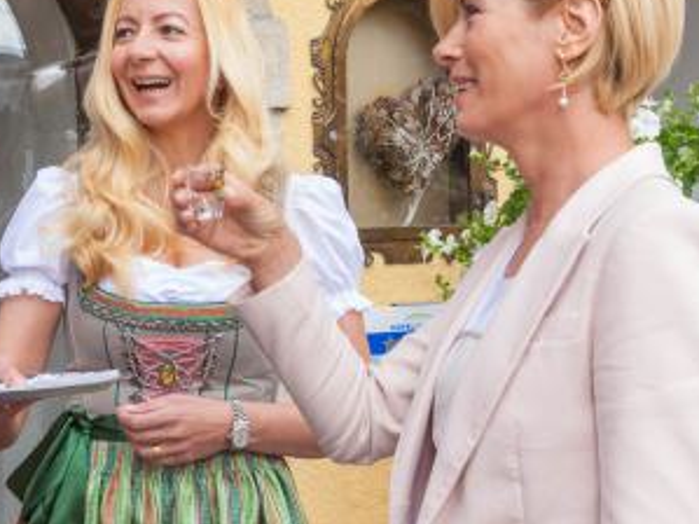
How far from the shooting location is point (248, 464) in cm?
258

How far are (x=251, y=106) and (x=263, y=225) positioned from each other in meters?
0.71

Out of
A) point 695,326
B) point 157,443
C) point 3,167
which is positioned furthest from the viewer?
point 3,167

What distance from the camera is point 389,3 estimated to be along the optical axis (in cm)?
444

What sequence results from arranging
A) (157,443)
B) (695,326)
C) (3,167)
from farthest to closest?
1. (3,167)
2. (157,443)
3. (695,326)

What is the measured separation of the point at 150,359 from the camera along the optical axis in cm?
251

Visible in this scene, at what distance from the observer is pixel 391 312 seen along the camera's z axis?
429 centimetres

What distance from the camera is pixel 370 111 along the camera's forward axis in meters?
4.39

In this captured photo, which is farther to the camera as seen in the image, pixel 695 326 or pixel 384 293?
pixel 384 293

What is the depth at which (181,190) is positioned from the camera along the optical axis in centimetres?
188

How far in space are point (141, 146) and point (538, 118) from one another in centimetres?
95

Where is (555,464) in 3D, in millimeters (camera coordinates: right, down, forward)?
(220, 217, 1655)

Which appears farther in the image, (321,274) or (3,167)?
(3,167)

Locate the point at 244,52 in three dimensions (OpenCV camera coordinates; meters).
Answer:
(-0.18, -0.37, 2.57)

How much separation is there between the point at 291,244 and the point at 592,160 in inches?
15.8

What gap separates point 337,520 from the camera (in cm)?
431

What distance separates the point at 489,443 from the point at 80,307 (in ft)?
3.53

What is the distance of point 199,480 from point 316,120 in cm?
189

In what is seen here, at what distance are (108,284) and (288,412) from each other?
1.23ft

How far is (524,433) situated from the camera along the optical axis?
1669mm

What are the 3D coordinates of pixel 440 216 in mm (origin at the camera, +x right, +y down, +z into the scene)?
(277, -142, 4604)

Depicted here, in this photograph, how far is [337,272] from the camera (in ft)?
8.97

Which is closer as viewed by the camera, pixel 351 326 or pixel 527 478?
pixel 527 478
